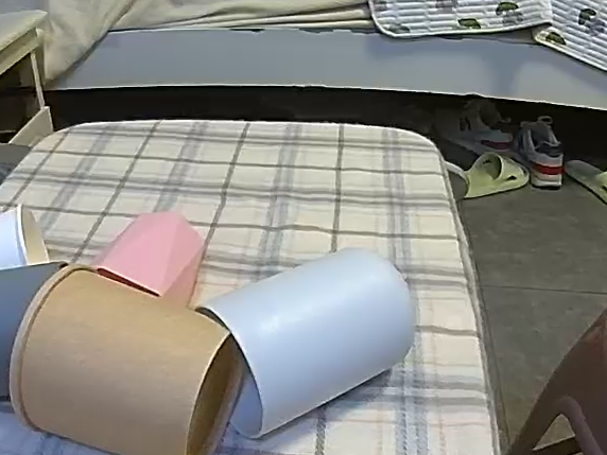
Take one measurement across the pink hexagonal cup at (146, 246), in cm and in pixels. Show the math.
Physical span ≈ 5.0 cm
Edges: (119, 235), (197, 267)
Span in pixels = √((197 − 119)² + (267 − 235)²) = 84 px
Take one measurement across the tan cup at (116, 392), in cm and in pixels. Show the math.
Physical span ≈ 7.5 cm
Edges: (98, 448), (149, 294)
Span in pixels = √((149 − 98)² + (448 − 294)²) = 162 px
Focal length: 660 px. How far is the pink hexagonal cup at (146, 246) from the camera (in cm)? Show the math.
Distance from the camera = focal length × physical span ÷ span in pixels = 660 × 5.0 ÷ 84 = 39.3 cm
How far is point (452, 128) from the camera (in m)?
1.640
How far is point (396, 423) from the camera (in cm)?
33.0
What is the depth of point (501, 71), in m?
1.286
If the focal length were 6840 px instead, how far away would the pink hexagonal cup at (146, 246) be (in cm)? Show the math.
Distance from the camera = focal length × physical span ÷ span in pixels = 6840 × 5.0 ÷ 84 = 407.1 cm
